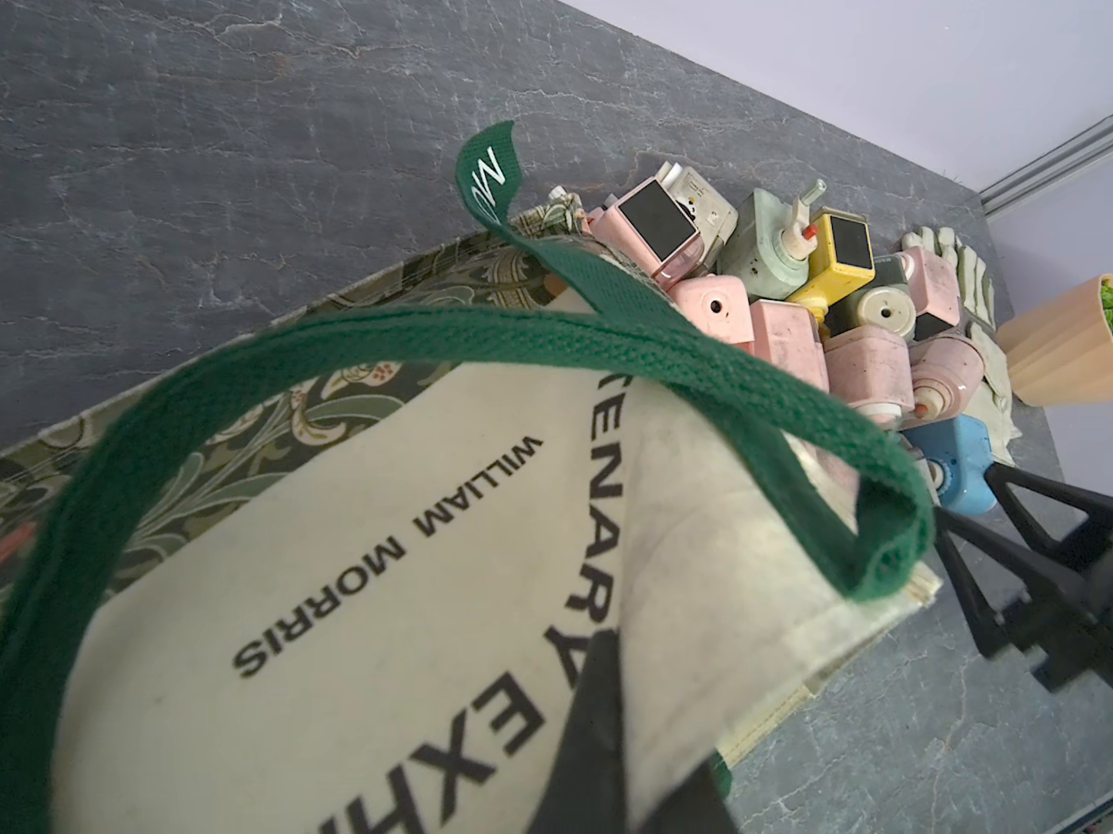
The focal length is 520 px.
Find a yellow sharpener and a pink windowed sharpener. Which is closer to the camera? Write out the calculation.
Yellow sharpener: pixel (844, 245), depth ≈ 41.7 cm
Pink windowed sharpener: pixel (788, 345), depth ≈ 37.7 cm
Depths: 37.7 < 41.7
Answer: pink windowed sharpener
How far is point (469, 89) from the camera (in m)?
0.400
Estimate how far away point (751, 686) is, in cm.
6.9
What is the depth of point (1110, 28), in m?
0.567
